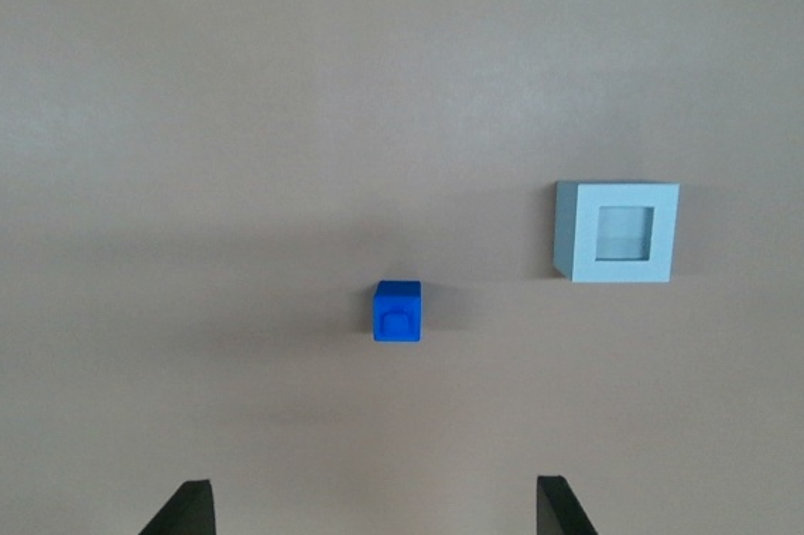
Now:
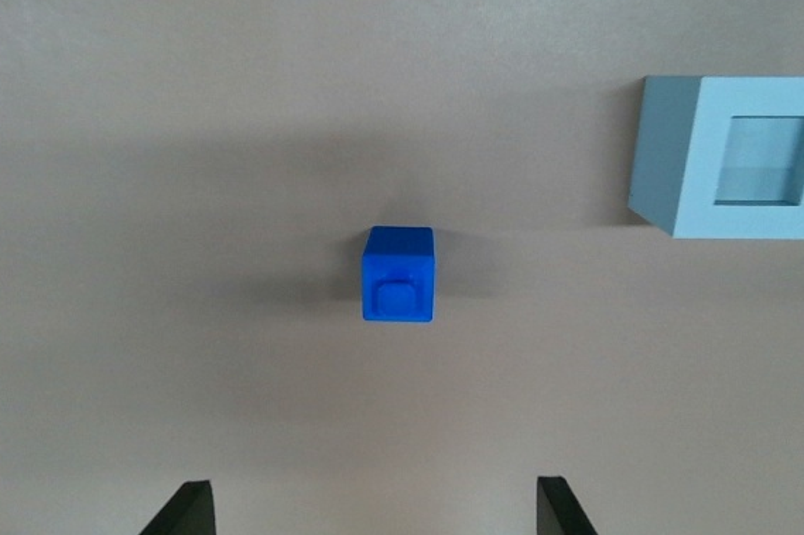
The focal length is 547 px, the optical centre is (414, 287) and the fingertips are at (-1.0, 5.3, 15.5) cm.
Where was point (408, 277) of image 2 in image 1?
[404, 310]
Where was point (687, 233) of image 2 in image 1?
[580, 279]
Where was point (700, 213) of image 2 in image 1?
[587, 266]
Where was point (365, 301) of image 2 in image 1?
[375, 327]
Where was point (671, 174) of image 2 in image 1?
[569, 242]
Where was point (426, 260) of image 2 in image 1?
[415, 299]
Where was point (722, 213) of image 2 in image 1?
[601, 266]
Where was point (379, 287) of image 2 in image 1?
[384, 316]
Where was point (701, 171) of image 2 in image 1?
[585, 240]
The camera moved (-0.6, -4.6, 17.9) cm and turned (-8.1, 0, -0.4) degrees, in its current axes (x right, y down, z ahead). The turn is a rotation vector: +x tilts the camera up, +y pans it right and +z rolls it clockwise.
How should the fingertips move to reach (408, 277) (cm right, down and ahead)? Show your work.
In image 1: (404, 310)
Lens distortion: small
Corrected for the turn = (404, 310) rotated by (8.1, 0, 0.4) degrees = (404, 232)
Shift in y = 232 - 277 = -45 px
Pixels from centre = 232 - 287 = -55 px
Depth = (focal length * move down - pixels from centre * move ahead) / shift = (547 * (-4.6) - (-55) * 17.9) / (-45) = (-2516.2 - (-984.5)) / (-45) = -1531.7 / (-45) = 34.0 cm
Right of the camera = (x - centre x) * depth / focal length = (408 - 414) * 34.0 / 547 = -0.4 cm
Down from the camera = (y - centre y) * depth / focal length = (277 - 287) * 34.0 / 547 = -0.6 cm
Offset = (right, down, depth) - fingertips = (-0.4, -0.6, 34.0) - (-1.0, 5.3, 15.5) = (0.6, -5.9, 18.5) cm
Between the fingers? no
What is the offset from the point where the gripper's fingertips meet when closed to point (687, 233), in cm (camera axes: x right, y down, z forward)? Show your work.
In image 1: (580, 279)
Lens distortion: small
Corrected for the turn = (580, 279) rotated by (8.1, 0, 0.4) degrees = (582, 202)
Shift in x = 582 - 687 = -105 px
Pixels from centre = 582 - 414 = 168 px
Depth = (focal length * move right - pixels from centre * move ahead) / shift = (547 * (-0.6) - 168 * 17.9) / (-105) = (-328.2 - 3007.2) / (-105) = -3335.4 / (-105) = 31.8 cm
Right of the camera = (x - centre x) * depth / focal length = (687 - 414) * 31.8 / 547 = 15.9 cm
Down from the camera = (y - centre y) * depth / focal length = (233 - 287) * 31.8 / 547 = -3.1 cm
Offset = (right, down, depth) - fingertips = (15.9, -3.1, 31.8) - (-1.0, 5.3, 15.5) = (16.9, -8.4, 16.3) cm
Between the fingers? no
